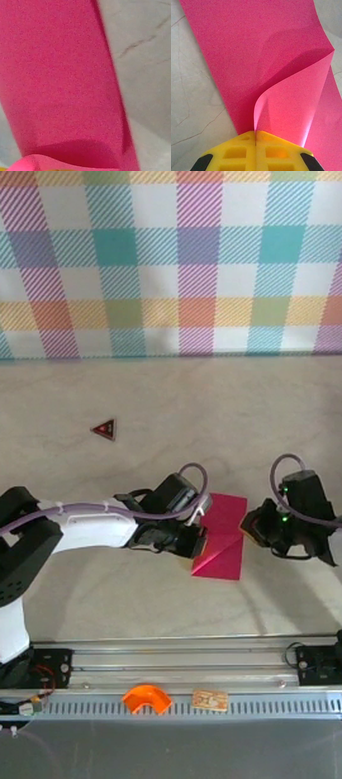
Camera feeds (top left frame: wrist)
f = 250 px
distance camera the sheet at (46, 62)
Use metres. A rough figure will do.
I'd say 0.13 m.
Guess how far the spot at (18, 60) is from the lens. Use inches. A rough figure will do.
The camera is 6 in from the spot at (18, 60).
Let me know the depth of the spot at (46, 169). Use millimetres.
That's 159 mm.
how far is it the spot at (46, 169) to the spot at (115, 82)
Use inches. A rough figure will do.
They're about 3 in apart.
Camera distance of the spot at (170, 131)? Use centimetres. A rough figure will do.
Maybe 10 cm.
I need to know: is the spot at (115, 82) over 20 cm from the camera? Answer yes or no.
no
